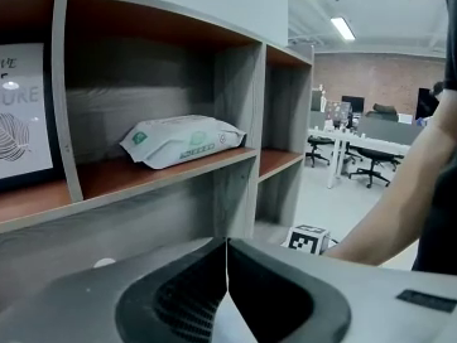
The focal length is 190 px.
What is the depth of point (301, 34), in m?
3.92
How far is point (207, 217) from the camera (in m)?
0.51
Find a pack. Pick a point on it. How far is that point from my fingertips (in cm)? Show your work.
Where the fingertips would meet: pixel (239, 233), depth ~ 11.0 cm
Pack: pixel (182, 139), depth ~ 27.0 cm
Ahead = object depth - fingertip depth = 27.0 - 11.0 = 16.0 cm
Right of the fingertips ~ -7.2 cm
Down from the fingertips ~ -6.3 cm
Distance = sqrt(ahead**2 + right**2 + down**2) = sqrt(16.0**2 + (-7.2)**2 + (-6.3)**2) = 18.6 cm
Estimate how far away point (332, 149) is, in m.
3.72
